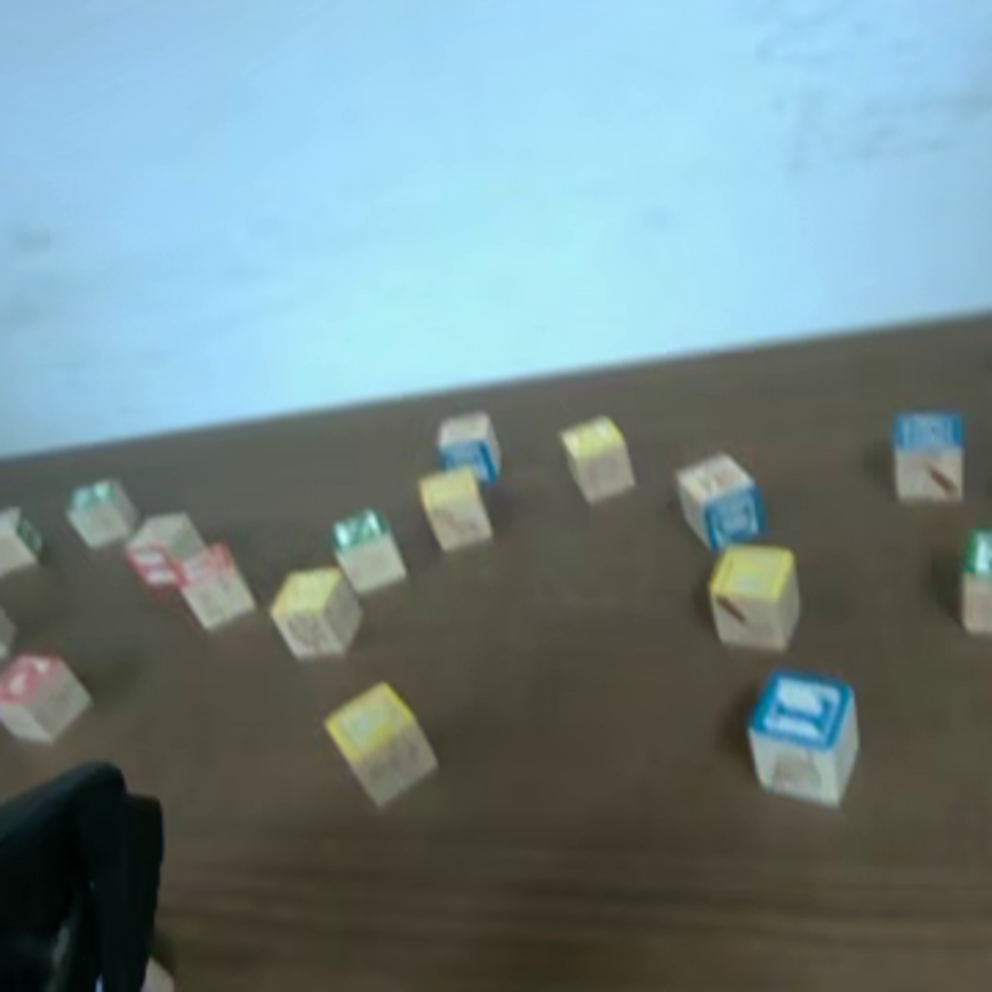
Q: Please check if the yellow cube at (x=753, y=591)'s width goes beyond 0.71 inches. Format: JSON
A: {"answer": true}
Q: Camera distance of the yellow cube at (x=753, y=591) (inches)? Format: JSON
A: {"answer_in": 14.9}
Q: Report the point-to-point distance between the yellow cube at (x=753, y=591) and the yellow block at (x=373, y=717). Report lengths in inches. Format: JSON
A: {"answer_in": 6.6}
